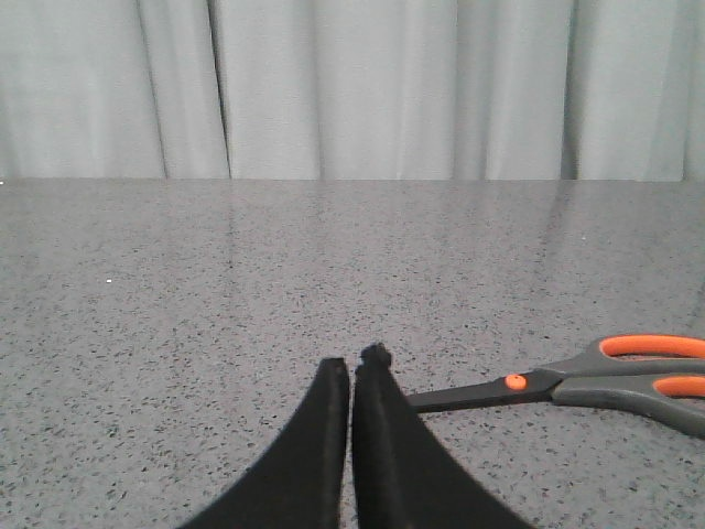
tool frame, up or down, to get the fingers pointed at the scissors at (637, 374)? down
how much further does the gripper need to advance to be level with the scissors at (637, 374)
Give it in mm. 141
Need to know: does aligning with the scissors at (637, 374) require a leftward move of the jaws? No
